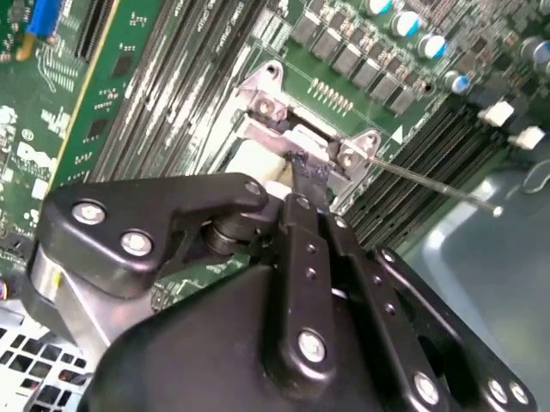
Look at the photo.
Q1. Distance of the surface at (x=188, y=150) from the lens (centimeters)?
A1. approx. 16.3 cm

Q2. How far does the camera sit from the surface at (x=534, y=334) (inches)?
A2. approx. 4.9 in

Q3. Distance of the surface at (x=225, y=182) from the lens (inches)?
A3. approx. 4.2 in

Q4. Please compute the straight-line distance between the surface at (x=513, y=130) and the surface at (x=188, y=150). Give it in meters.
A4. approx. 0.143 m

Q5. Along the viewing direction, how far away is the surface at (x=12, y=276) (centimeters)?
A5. approx. 20.4 cm

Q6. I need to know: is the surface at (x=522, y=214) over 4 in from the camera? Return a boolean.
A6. true

